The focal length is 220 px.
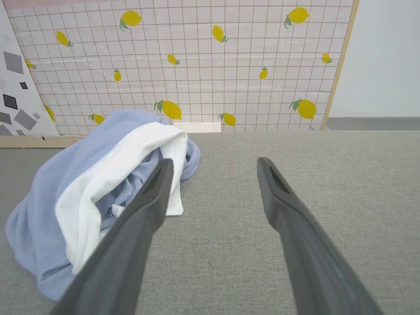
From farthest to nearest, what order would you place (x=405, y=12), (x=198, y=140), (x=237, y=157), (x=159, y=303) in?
(x=405, y=12) > (x=198, y=140) > (x=237, y=157) > (x=159, y=303)

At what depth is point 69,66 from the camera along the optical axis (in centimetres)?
79.1

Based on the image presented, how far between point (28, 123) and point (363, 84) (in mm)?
1549

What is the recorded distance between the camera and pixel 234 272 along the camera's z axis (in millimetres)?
204

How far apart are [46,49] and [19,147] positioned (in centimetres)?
54.7

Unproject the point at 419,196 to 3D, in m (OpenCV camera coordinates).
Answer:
(0.269, 0.051, 0.274)

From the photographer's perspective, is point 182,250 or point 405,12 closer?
point 182,250

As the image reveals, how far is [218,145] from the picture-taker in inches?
15.39

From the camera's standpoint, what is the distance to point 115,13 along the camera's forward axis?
0.690 m

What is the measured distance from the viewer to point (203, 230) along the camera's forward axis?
0.243 meters

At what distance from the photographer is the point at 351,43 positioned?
0.892 meters

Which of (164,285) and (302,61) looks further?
(302,61)

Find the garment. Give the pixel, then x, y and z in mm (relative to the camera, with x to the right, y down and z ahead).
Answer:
(57, 192), at (-152, 35, 211)

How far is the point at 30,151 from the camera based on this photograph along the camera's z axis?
3.309 ft

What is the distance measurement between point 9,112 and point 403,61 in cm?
175.5

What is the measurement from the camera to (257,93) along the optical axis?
839 millimetres

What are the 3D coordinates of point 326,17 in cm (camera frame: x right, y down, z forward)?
(38.3, -45.9, 68.7)

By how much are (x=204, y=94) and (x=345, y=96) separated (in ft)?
2.282
